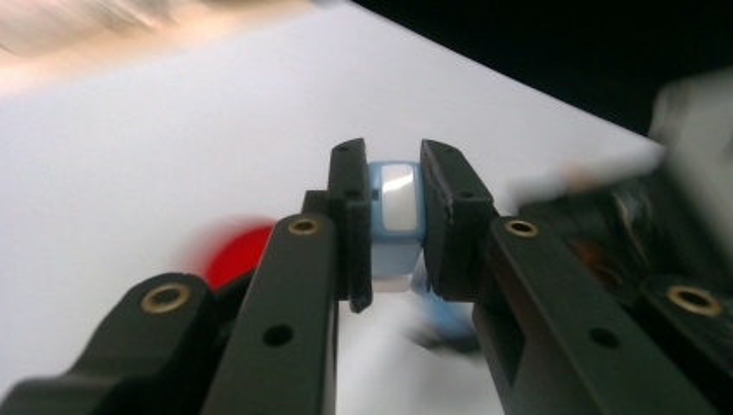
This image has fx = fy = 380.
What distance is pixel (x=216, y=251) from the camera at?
20.9 cm

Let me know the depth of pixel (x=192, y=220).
23.9 cm

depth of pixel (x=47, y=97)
29.3 cm

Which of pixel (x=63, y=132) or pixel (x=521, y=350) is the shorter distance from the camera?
pixel (x=521, y=350)

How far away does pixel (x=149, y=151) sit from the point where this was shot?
27.3 cm

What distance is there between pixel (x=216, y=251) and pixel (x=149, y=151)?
11.9 cm

